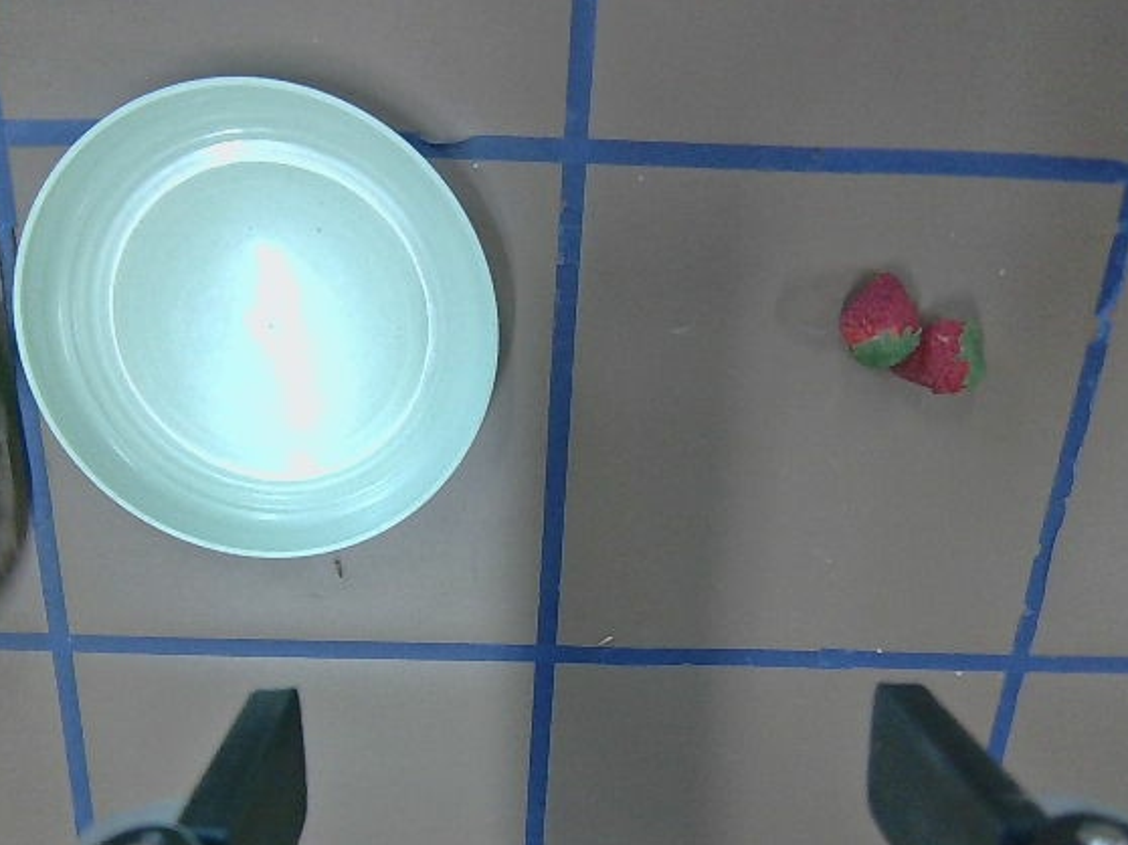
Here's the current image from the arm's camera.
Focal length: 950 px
Q1. Quick check: width of the plate located at (255,302)?
1: 41.1 cm 2: 19.5 cm 3: 86.9 cm
A1. 2

Q2. How wide must the gripper open to fit around the strawberry located at (880,316)?
1: 1.9 cm 2: 3.1 cm 3: 4.9 cm
A2. 2

Q3. Please report the distance between the lens and the strawberry located at (880,316).
1: 70.3 cm 2: 21.4 cm 3: 38.8 cm 4: 127.2 cm
A3. 3

Q4. What's the distance to the plate located at (255,302) from the camera position?
1: 40.1 cm 2: 82.4 cm 3: 19.5 cm 4: 9.5 cm
A4. 1

